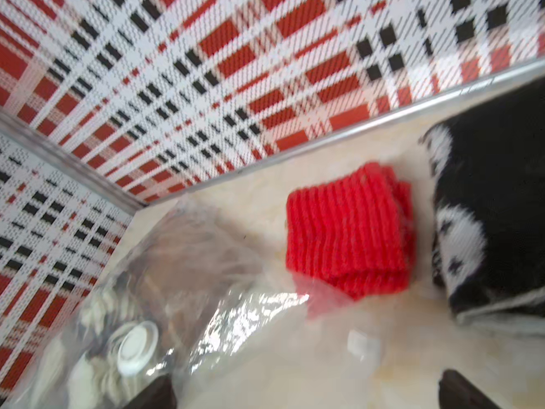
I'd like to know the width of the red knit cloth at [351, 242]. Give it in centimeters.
The red knit cloth at [351, 242] measures 11.7 centimeters across.
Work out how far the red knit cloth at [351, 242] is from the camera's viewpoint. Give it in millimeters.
In camera coordinates, the red knit cloth at [351, 242] has a depth of 244 millimeters.
